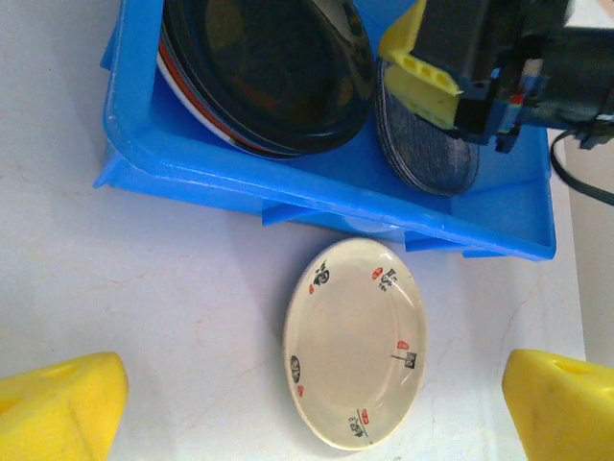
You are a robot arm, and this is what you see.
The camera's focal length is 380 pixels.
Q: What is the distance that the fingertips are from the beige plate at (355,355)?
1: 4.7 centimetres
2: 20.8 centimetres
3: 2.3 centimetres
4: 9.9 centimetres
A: 2
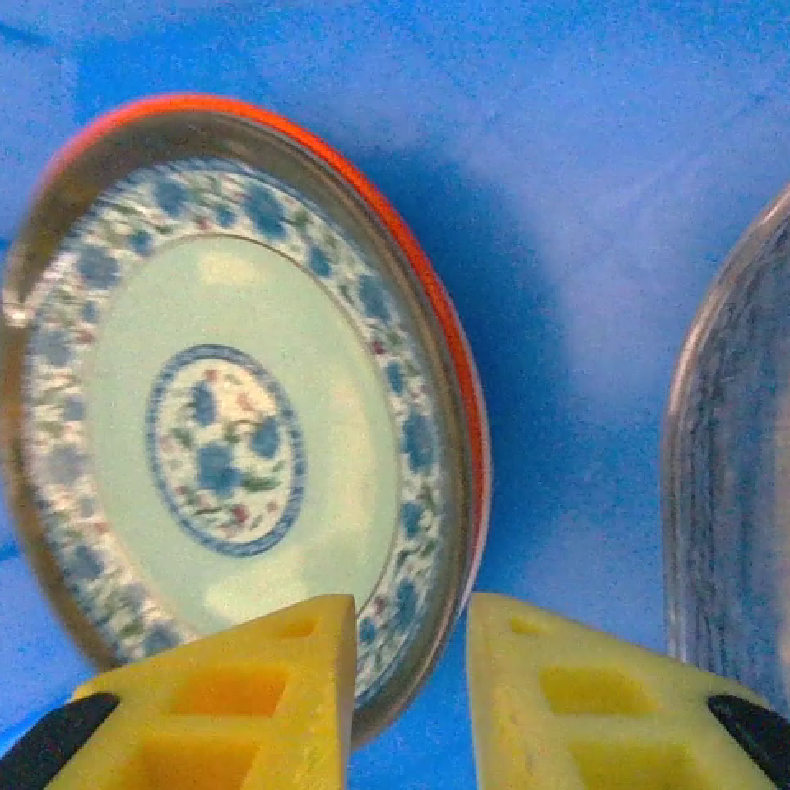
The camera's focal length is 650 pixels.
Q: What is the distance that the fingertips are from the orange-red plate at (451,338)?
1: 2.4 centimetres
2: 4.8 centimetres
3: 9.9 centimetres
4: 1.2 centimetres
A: 2
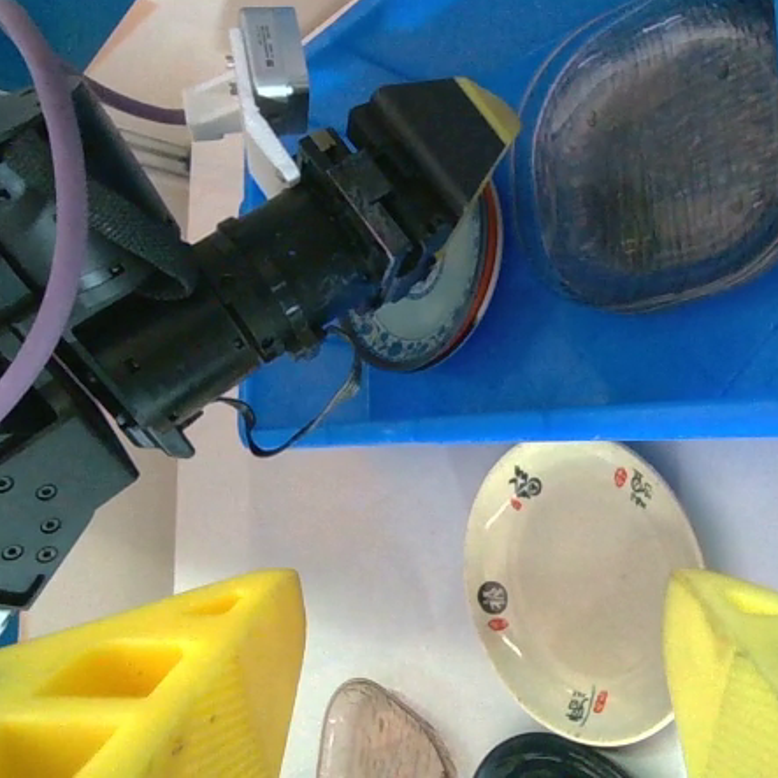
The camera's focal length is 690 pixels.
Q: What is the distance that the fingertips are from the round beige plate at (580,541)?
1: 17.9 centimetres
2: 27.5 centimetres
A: 2
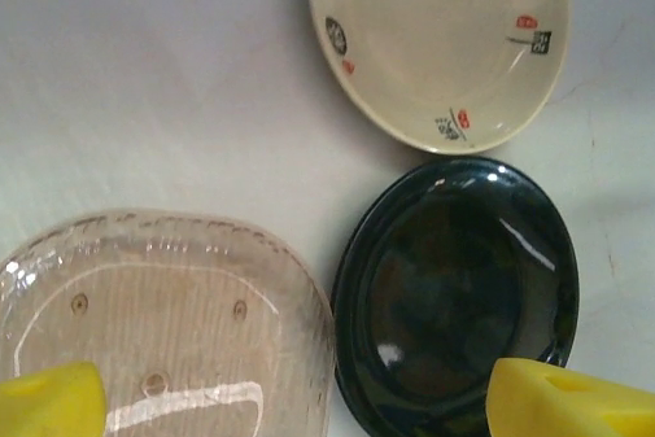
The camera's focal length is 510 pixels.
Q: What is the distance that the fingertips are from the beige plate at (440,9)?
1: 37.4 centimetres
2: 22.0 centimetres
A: 2
